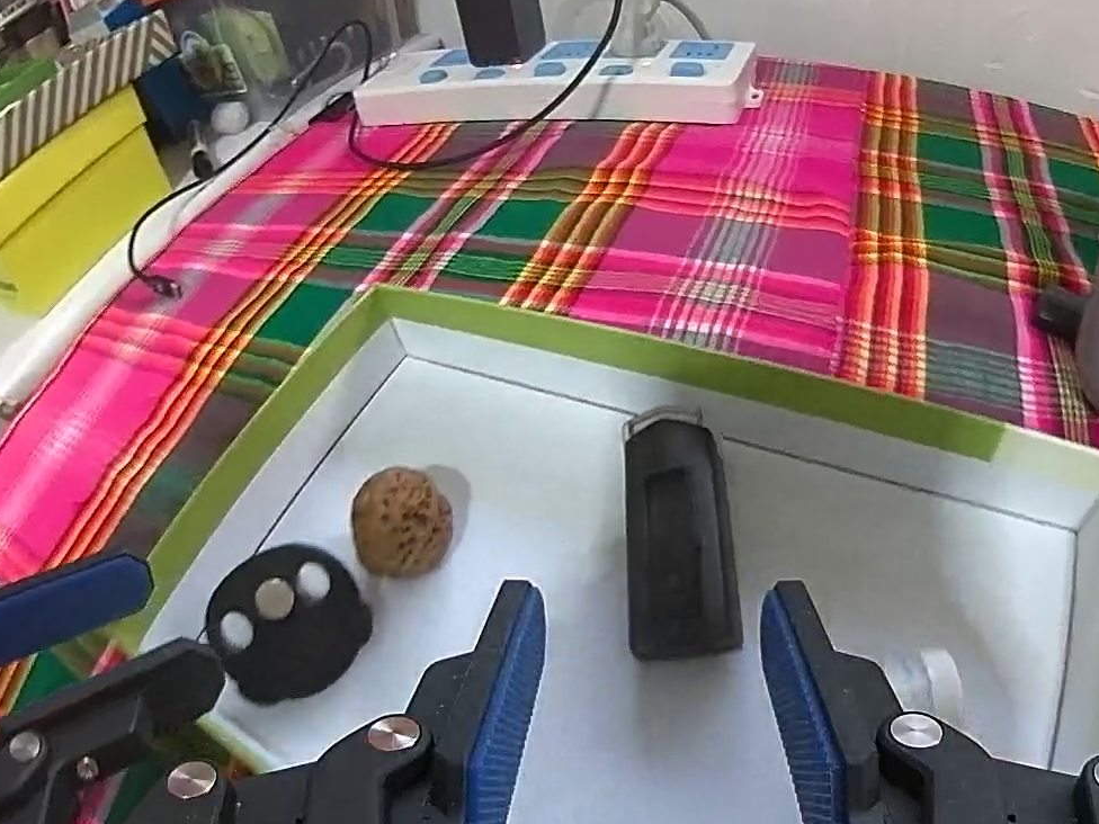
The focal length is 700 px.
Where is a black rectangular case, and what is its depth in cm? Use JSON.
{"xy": [678, 551], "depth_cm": 16.3}
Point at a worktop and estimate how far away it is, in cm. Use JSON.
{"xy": [764, 212], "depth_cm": 29.1}
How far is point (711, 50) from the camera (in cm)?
36.4
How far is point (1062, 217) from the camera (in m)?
0.28
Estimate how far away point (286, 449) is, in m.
0.20
